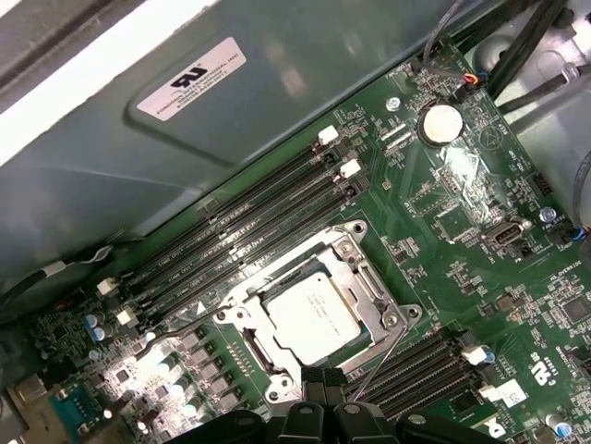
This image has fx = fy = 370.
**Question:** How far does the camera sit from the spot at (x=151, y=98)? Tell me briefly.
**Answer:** Seen from the camera, the spot at (x=151, y=98) lies at a depth of 0.093 meters.

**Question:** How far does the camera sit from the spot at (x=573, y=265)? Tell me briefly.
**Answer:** Seen from the camera, the spot at (x=573, y=265) lies at a depth of 0.193 meters.

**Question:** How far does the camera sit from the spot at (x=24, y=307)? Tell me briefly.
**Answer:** Seen from the camera, the spot at (x=24, y=307) lies at a depth of 0.196 meters.

